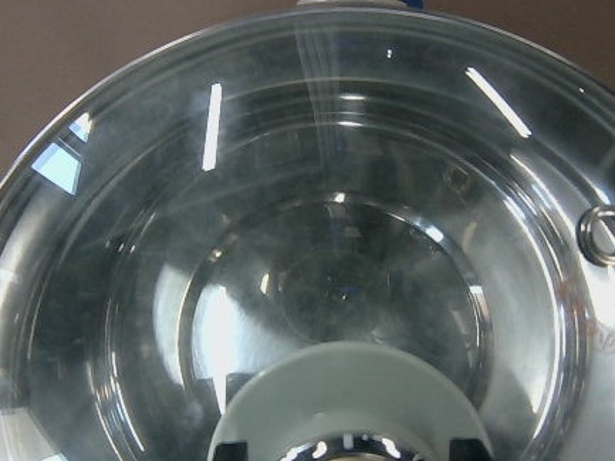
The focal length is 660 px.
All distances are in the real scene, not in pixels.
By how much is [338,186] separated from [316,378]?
10.9cm

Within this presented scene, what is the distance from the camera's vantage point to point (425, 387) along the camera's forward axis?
0.162 m

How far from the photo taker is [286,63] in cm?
19.7

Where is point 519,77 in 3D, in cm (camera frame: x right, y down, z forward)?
(5.9, -4.3, 18.5)

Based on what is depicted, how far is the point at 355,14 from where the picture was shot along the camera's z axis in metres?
0.181

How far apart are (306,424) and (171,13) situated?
0.738ft

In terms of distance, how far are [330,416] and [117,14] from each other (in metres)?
0.235

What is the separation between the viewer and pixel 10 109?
1.039 ft

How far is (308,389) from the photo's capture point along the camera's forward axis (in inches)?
6.27

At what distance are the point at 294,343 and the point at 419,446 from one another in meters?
0.132

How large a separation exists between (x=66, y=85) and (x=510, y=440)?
0.253 m

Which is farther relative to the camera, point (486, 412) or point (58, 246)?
point (486, 412)

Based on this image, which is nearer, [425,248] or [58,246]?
[58,246]

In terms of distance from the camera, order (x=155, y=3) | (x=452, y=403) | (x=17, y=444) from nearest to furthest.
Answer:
(x=452, y=403), (x=17, y=444), (x=155, y=3)

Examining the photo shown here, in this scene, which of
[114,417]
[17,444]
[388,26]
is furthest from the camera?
[114,417]

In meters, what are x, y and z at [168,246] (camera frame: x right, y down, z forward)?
(-0.054, 0.006, 0.252)

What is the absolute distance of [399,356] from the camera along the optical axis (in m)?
0.165

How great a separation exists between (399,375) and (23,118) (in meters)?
0.240

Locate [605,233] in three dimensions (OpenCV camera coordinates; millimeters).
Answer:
(92, 1, 204)

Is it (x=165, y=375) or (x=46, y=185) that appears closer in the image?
(x=46, y=185)

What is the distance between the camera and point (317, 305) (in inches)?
10.77

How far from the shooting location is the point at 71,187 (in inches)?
7.93

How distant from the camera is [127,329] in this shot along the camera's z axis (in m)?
0.255
